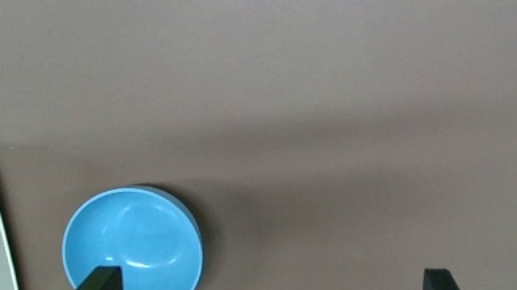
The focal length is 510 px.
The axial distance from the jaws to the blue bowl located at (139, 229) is 35 cm.
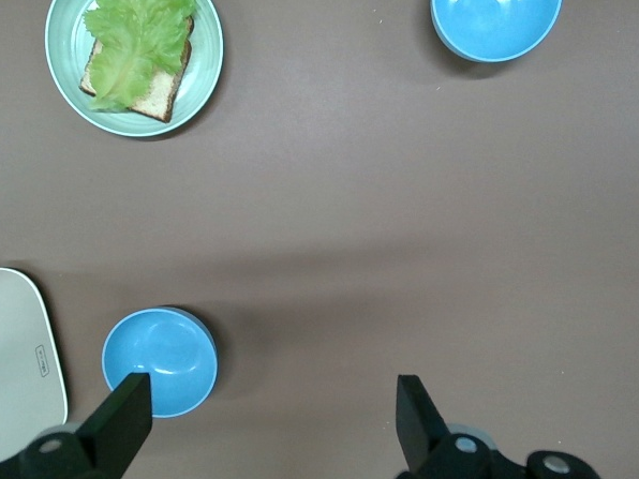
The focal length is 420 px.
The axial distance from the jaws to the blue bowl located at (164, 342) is 35 cm.
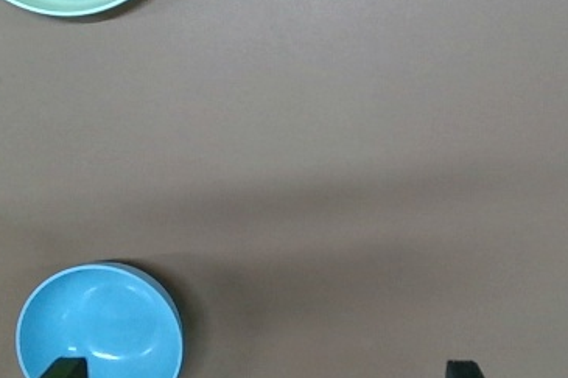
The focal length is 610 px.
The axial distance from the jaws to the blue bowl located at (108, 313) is 35 cm.
